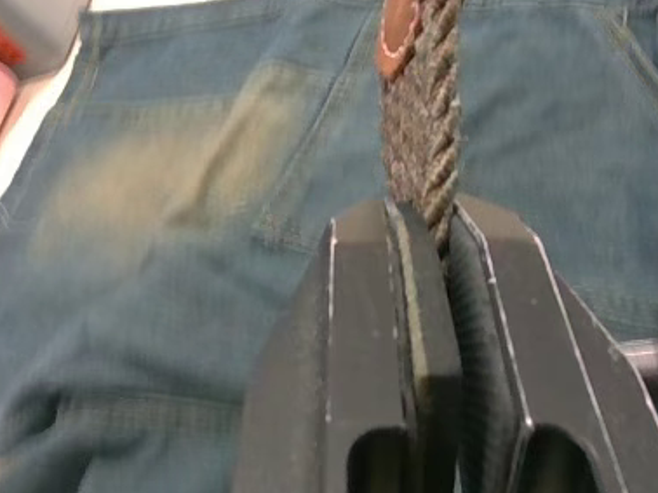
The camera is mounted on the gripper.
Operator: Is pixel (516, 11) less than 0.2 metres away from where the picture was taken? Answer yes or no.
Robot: no
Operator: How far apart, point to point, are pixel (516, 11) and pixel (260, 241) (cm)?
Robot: about 17.9 centimetres
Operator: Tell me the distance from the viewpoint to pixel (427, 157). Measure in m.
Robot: about 0.086 metres
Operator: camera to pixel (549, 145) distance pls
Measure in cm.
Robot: about 30.0 centimetres
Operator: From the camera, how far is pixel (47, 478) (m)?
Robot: about 0.303 metres
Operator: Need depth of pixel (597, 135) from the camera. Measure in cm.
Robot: about 28.9 centimetres
